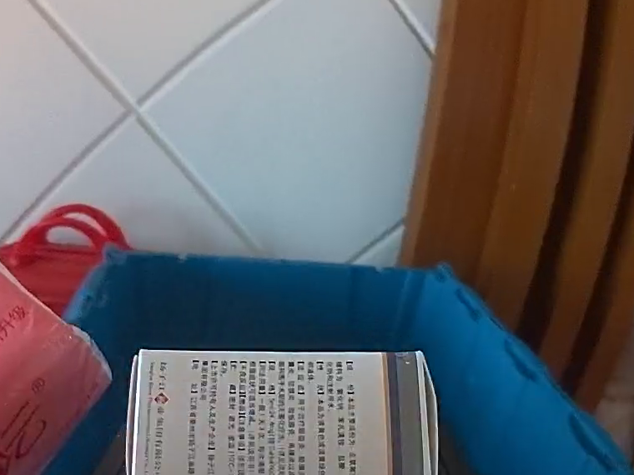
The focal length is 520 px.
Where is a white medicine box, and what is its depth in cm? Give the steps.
Position in the image: (286, 420)
Endpoints: (126, 426), (438, 428)
Apparent size = sqrt((438 - 126)^2 + (428 - 426)^2) = 312 px
Actual size: about 6.1 cm
Depth = focal length * actual size / apparent size = 520 * 6.1 / 312 = 10.2 cm
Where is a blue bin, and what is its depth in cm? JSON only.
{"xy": [504, 363], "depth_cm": 43.9}
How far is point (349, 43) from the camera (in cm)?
71.3
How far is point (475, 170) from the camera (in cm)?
70.8
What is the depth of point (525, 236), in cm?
72.1
